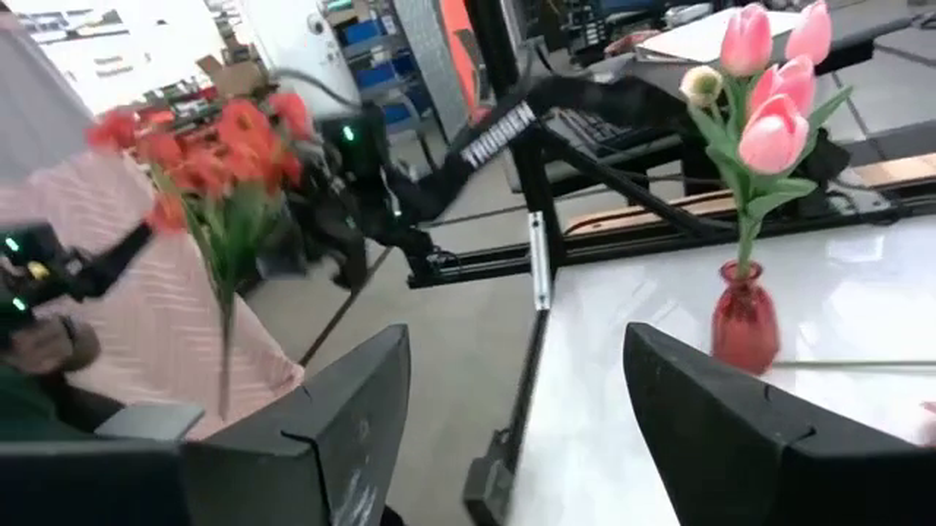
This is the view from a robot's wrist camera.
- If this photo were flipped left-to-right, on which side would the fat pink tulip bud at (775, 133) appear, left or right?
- Left
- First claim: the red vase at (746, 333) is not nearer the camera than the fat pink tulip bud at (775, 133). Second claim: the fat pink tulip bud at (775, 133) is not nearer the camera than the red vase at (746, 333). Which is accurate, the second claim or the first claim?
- The first claim
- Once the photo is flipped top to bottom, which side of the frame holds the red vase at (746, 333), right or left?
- Right
